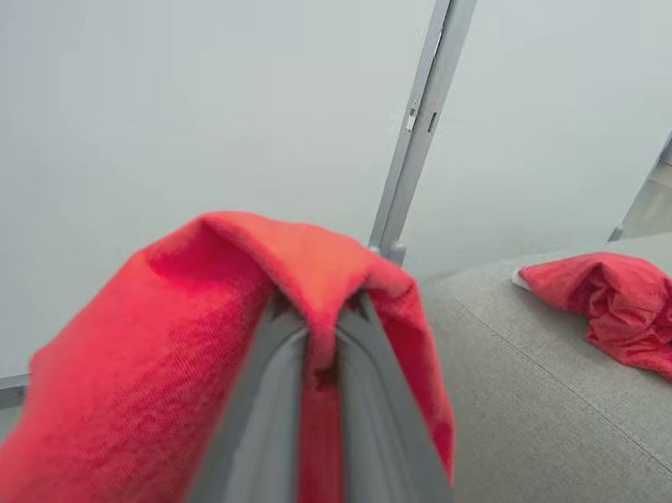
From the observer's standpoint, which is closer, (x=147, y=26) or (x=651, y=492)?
(x=651, y=492)

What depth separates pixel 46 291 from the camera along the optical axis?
513 mm

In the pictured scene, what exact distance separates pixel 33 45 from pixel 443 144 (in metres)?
0.635

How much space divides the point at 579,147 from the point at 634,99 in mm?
198

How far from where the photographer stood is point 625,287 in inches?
15.54

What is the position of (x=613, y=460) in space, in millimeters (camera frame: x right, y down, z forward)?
(240, 182, 374)

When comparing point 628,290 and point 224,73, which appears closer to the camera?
point 628,290

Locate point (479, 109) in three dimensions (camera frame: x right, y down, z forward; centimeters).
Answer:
(26.3, -26.2, 77.4)

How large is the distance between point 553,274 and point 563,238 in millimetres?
829

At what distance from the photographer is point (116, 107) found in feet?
1.480

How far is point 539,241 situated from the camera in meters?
1.143

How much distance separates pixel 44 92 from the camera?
405 mm

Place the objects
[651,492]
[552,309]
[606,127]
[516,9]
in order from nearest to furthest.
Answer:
[651,492], [552,309], [516,9], [606,127]

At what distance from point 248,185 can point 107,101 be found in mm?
214

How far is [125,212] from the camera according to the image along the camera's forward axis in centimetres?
51.7

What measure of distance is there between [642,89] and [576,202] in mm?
307

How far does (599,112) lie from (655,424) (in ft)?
2.754

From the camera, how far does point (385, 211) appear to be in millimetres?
781

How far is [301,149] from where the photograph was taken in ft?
2.020

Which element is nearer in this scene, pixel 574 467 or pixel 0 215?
pixel 574 467

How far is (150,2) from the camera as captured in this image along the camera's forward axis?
16.35 inches

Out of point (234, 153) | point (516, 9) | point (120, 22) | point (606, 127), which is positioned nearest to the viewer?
point (120, 22)

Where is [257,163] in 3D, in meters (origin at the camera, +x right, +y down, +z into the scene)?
(-0.112, -0.127, 0.586)
